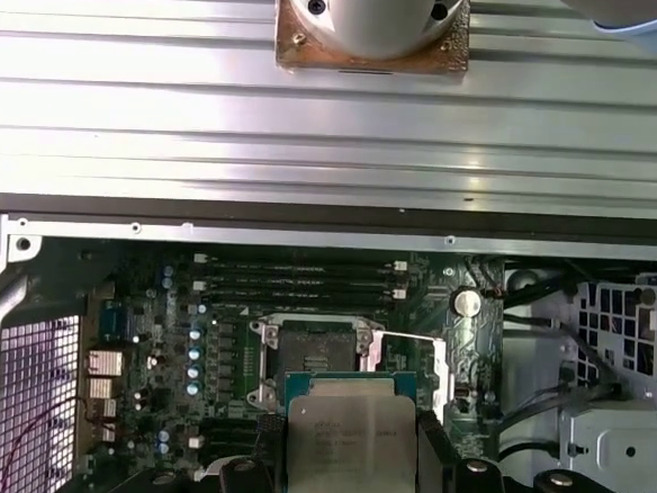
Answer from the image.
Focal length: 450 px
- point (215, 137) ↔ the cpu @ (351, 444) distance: 11 inches
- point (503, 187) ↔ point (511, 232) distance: 8 inches
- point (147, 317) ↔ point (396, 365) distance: 8 inches
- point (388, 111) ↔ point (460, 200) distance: 4 inches
